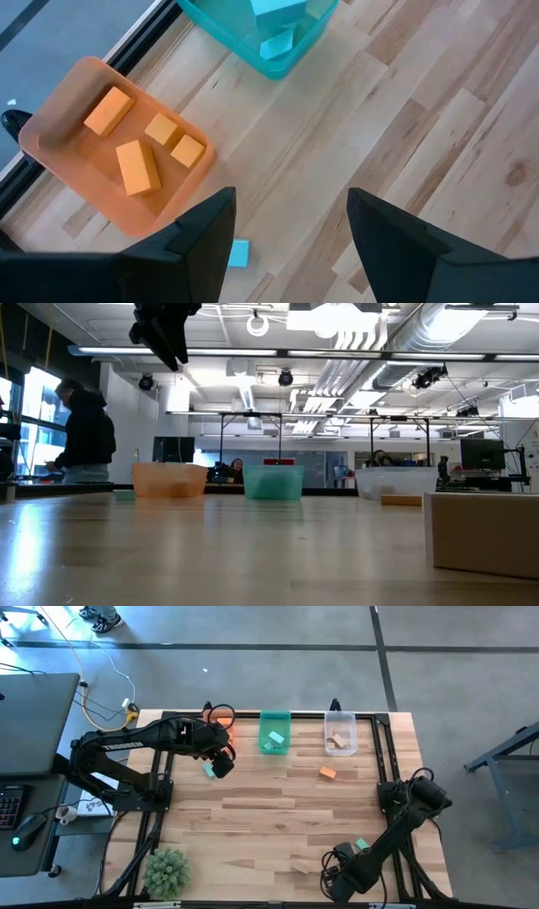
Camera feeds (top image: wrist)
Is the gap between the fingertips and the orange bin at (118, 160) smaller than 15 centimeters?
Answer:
no
